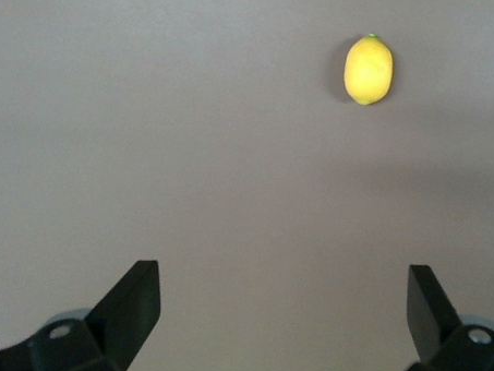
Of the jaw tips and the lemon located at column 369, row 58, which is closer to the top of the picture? the lemon located at column 369, row 58
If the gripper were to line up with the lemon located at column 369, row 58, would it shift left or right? right
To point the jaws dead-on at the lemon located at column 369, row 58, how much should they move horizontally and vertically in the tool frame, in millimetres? 83 millimetres to the right, then 114 millimetres up
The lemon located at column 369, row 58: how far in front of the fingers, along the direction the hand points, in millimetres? ~382 millimetres
